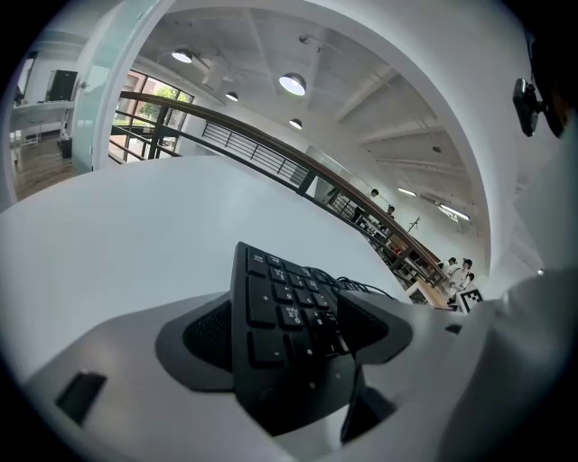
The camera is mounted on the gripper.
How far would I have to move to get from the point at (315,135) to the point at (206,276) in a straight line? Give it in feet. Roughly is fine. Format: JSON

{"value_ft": 22}

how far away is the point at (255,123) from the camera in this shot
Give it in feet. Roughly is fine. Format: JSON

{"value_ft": 17}

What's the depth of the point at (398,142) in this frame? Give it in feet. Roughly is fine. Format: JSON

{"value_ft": 11}

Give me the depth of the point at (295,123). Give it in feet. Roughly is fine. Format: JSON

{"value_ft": 14}

